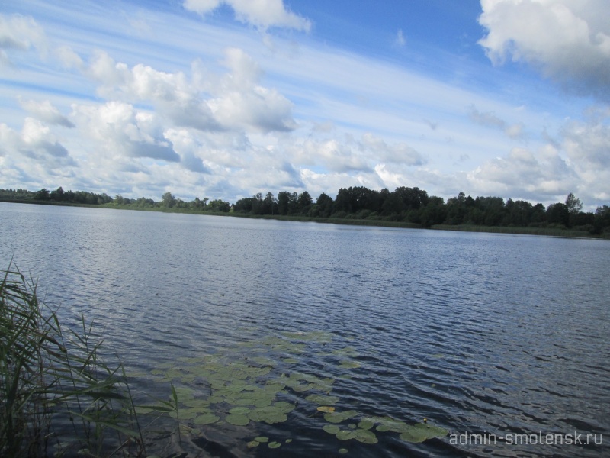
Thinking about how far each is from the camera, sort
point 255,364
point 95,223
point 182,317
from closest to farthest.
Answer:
1. point 255,364
2. point 182,317
3. point 95,223

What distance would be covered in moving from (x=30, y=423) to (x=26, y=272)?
58.4ft

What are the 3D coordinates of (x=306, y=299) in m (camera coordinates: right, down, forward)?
(0.10, 3.58, 20.41)

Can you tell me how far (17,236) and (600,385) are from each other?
147 feet

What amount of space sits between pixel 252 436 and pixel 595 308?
2213 cm

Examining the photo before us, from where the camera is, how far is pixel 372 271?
105 feet

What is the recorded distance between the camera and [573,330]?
1711cm

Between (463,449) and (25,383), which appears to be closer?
(25,383)

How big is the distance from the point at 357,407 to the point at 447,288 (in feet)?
62.0

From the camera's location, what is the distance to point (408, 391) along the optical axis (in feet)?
33.0

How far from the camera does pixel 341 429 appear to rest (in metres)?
8.16

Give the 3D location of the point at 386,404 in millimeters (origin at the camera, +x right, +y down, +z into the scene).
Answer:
(1902, 4060, 9320)

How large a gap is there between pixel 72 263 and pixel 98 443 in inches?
888

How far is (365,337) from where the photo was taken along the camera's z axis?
47.6 ft

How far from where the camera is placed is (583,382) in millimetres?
11430

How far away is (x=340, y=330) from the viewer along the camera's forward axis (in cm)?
1523

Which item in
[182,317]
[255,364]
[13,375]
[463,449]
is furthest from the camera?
[182,317]

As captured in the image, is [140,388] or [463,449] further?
[140,388]

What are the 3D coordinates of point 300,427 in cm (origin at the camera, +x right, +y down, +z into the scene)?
(-8, 399, 809)

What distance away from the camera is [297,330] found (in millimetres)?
14992

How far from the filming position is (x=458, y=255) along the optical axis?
167 ft

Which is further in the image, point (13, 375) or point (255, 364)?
point (255, 364)

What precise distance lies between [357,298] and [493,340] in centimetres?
768
